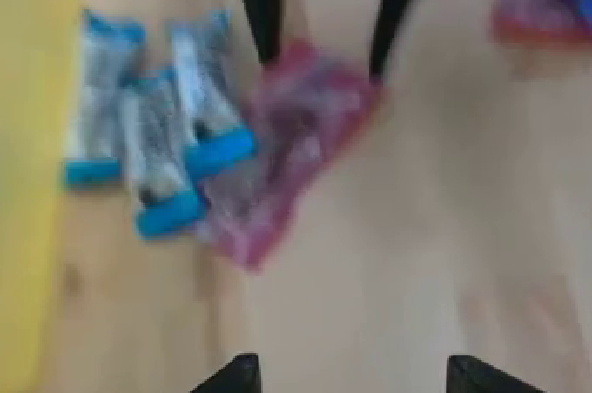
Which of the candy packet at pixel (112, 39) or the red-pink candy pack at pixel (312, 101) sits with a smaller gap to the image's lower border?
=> the red-pink candy pack
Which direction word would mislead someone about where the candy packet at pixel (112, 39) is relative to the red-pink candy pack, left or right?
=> right
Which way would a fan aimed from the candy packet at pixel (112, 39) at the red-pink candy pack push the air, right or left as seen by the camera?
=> right
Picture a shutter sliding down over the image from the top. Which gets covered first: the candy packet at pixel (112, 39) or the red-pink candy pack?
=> the candy packet
